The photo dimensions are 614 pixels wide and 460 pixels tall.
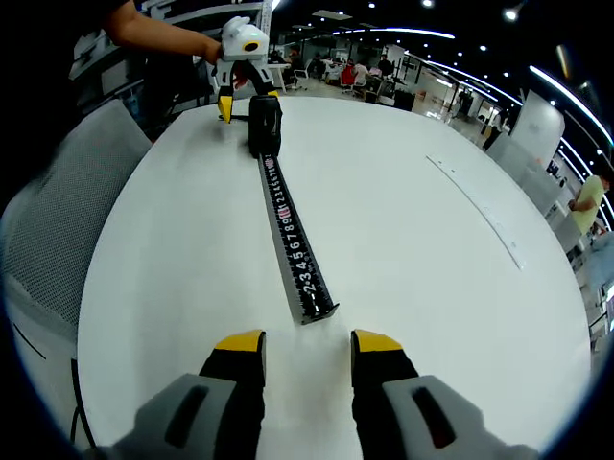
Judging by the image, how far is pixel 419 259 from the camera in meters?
0.186

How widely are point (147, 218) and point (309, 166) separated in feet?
0.731

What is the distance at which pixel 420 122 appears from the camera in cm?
59.6

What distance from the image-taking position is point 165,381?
90mm

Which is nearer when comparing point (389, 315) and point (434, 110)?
point (389, 315)

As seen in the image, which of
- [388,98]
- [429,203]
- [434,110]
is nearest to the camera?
[429,203]

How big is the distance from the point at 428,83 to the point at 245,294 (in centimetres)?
624.1

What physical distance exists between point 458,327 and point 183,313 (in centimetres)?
24.0

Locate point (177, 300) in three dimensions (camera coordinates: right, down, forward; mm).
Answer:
(-109, 52, 134)

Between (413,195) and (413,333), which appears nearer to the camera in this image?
(413,333)

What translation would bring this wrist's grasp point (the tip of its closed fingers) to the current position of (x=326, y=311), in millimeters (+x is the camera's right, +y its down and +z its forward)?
(7, -11, 4)

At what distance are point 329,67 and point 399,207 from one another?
5.675m

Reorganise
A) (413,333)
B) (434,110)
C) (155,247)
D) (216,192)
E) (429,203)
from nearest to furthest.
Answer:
(413,333) < (155,247) < (216,192) < (429,203) < (434,110)

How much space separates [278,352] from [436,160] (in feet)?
1.520

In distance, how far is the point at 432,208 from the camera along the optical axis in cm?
24.4

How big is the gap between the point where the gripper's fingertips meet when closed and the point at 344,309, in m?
0.032

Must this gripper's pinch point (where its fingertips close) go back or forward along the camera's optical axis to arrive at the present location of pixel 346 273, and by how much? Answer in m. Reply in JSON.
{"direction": "forward", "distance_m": 0.043}

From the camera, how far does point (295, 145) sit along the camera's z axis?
0.309 meters

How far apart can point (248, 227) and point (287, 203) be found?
0.044 m

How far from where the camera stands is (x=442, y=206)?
25.2 centimetres

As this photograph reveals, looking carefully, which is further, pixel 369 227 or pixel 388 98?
pixel 388 98

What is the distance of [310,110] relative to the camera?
0.459 metres

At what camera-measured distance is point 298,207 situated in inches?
8.36

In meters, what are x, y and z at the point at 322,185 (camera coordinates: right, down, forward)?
(0.015, -0.062, 0.242)

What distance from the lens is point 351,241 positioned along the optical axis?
0.628 ft

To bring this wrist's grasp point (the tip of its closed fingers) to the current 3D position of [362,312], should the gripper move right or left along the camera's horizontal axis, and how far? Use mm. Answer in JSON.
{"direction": "right", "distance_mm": 36}

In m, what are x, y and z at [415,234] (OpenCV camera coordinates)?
(0.119, -0.002, 0.208)
